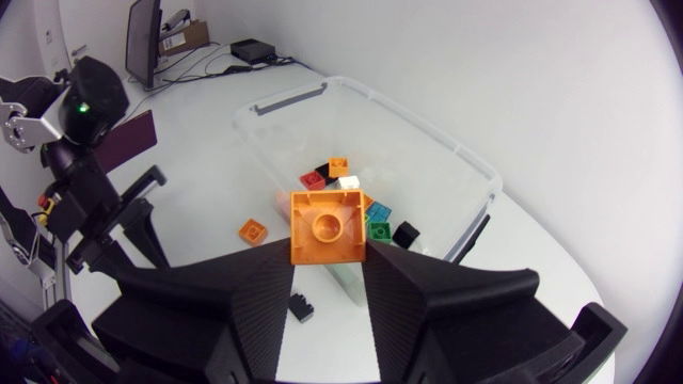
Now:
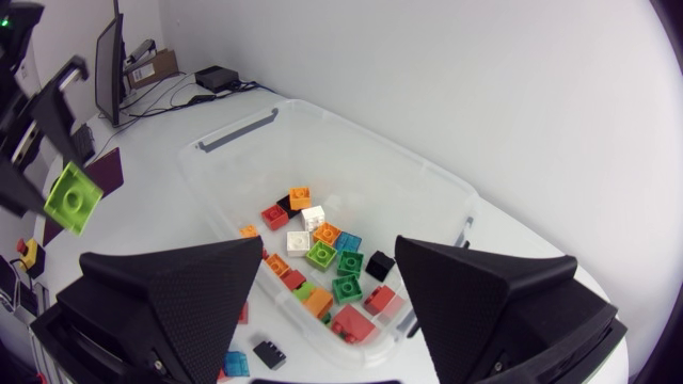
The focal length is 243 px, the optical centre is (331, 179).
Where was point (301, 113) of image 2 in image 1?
[347, 90]
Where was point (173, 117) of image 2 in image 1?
[208, 85]
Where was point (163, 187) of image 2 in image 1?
[199, 149]
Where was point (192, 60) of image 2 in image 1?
[224, 32]
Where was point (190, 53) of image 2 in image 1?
[222, 25]
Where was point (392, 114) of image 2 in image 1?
[424, 101]
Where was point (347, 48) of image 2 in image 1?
[387, 34]
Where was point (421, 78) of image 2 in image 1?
[455, 70]
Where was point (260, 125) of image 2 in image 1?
[309, 96]
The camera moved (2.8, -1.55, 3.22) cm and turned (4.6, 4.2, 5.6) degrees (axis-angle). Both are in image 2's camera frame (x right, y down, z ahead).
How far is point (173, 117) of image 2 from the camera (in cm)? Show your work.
In image 1: (208, 85)
Lens distortion: too large to triangulate
Estimated depth ≈ 68.0 cm
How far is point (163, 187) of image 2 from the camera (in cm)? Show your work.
In image 1: (199, 149)
Lens distortion: too large to triangulate
Estimated depth ≈ 43.8 cm
